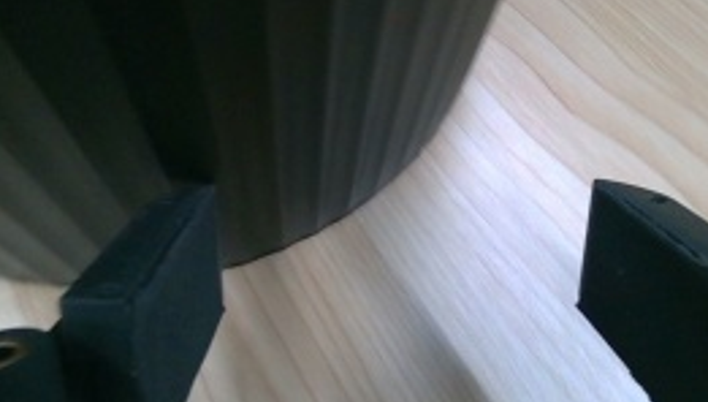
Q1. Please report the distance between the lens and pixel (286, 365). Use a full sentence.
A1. The camera sees pixel (286, 365) at a depth of 127 millimeters.

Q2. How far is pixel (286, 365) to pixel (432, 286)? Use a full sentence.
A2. In the real scene, pixel (286, 365) and pixel (432, 286) are separated by 38 millimeters, point to point.

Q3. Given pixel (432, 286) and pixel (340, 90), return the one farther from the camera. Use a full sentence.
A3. Of pixel (432, 286) and pixel (340, 90), the one farther from the camera is pixel (432, 286).

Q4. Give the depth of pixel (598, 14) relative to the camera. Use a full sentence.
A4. Looking through the camera, pixel (598, 14) is about 183 millimeters away.

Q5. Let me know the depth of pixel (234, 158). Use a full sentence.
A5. Pixel (234, 158) appears at a camera distance of 85 millimeters.

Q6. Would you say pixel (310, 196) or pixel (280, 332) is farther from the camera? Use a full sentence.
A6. Of pixel (310, 196) and pixel (280, 332), the camera is farther from pixel (280, 332).

